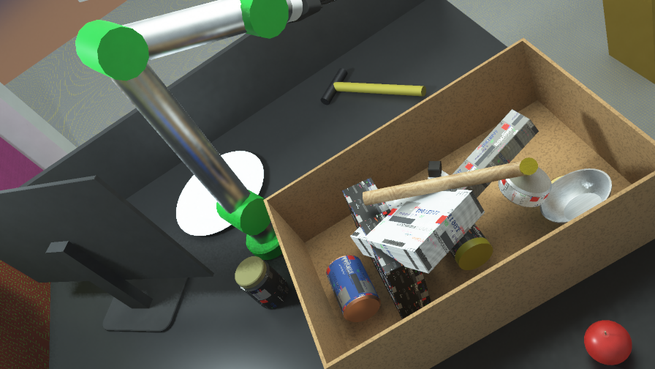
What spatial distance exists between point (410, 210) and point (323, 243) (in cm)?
31.5

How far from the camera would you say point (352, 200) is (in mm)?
1054

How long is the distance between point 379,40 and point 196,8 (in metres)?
0.737

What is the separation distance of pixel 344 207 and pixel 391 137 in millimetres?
192

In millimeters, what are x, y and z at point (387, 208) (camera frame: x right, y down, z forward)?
(107, 43, 1019)

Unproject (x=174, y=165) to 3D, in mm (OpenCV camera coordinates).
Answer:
(-447, -57, 1660)

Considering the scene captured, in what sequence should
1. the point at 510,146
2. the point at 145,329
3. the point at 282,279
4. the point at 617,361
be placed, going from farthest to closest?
1. the point at 145,329
2. the point at 282,279
3. the point at 510,146
4. the point at 617,361

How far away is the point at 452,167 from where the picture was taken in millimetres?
1204

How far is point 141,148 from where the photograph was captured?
5.212ft

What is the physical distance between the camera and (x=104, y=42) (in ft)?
2.861

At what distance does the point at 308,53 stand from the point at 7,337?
103.2 centimetres

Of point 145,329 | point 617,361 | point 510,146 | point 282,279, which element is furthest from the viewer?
point 145,329

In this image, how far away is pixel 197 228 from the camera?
143.8 centimetres

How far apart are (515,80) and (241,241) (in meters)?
0.711

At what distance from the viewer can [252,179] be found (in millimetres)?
1458

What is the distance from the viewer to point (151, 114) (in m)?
0.989

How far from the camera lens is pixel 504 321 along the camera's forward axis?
950mm

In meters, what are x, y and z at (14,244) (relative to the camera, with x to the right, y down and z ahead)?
(-0.689, 0.133, 1.255)

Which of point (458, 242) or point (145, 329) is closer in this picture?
point (458, 242)

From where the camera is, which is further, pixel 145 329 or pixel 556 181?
pixel 145 329

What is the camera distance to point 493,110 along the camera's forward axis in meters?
1.188

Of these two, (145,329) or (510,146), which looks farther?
(145,329)

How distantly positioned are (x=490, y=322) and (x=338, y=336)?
0.902ft
